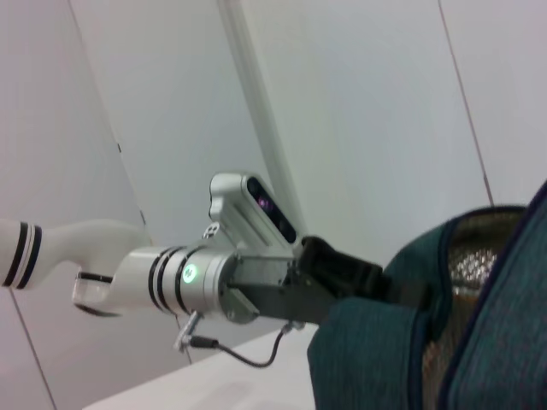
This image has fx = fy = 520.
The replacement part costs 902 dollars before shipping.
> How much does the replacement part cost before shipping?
The replacement part costs 902 dollars before shipping.
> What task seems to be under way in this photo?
Opening or handling a fabric bag
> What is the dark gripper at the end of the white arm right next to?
A dark teal bag
> what depth is the bag at <376, 360> at
241 mm
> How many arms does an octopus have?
An octopus has eight arms.
> How far away from the viewer does the point at <297, 58> sit?
1071 mm
> Need to know the nearer one: the point at <395, 215> or the point at <397, 345>.
the point at <397, 345>
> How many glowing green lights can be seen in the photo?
One
